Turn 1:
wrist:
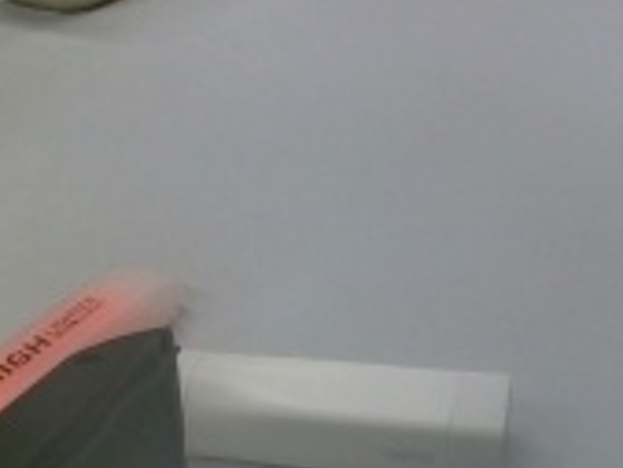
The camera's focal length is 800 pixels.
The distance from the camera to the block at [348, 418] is 6.6 in.
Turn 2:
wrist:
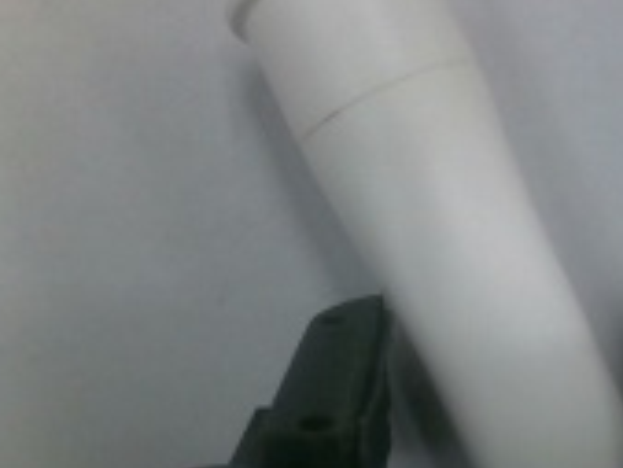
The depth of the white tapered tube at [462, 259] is 3.5 in.
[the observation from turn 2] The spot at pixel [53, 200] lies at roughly 4.6 in from the camera.
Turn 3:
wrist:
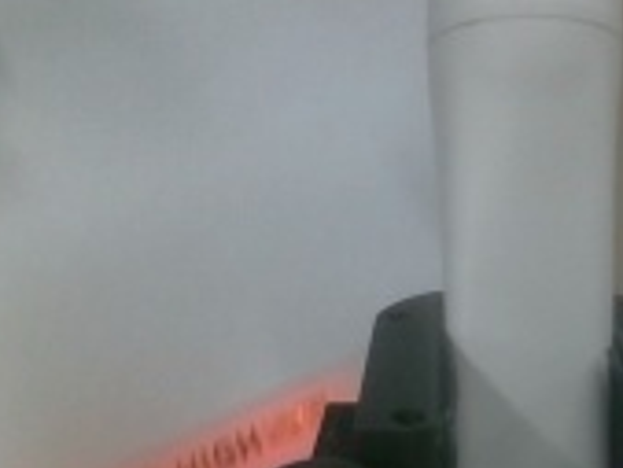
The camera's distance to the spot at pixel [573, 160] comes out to 3.5 in.
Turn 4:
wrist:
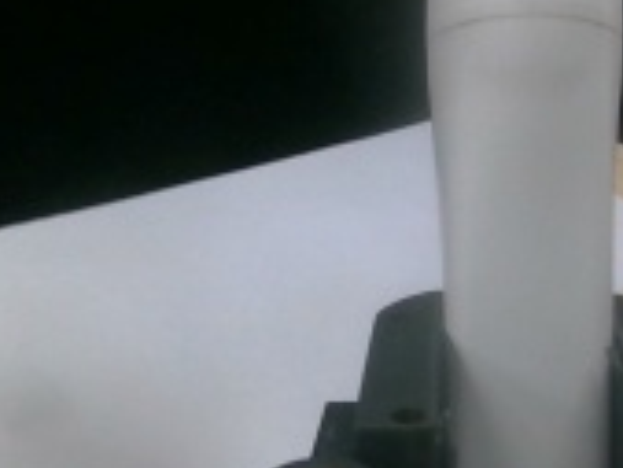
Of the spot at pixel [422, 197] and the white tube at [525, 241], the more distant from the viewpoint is the spot at pixel [422, 197].
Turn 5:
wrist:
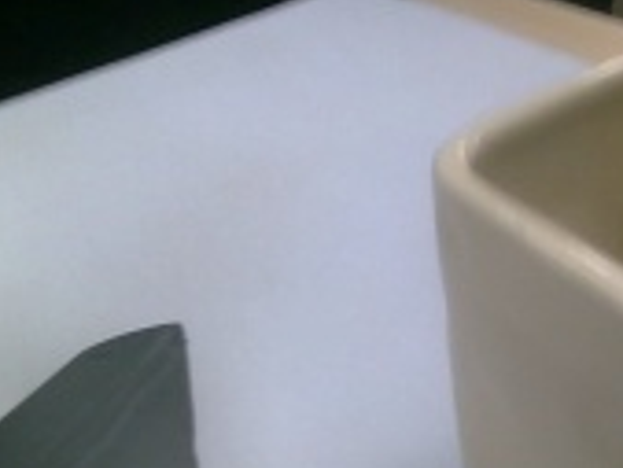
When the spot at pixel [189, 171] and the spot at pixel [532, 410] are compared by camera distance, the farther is the spot at pixel [189, 171].
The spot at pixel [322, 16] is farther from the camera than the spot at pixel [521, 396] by 15.8 in.
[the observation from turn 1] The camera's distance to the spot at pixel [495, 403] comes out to 6.5 in.
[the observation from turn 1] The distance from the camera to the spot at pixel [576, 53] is 13.9 in.
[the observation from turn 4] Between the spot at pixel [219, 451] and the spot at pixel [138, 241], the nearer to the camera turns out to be the spot at pixel [219, 451].
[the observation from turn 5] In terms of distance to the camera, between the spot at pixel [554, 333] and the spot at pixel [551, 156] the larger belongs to the spot at pixel [551, 156].
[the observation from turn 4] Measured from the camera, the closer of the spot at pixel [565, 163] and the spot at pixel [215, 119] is the spot at pixel [565, 163].
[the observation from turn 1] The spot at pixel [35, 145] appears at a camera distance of 13.6 in.
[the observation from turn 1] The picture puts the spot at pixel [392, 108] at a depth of 13.0 in.
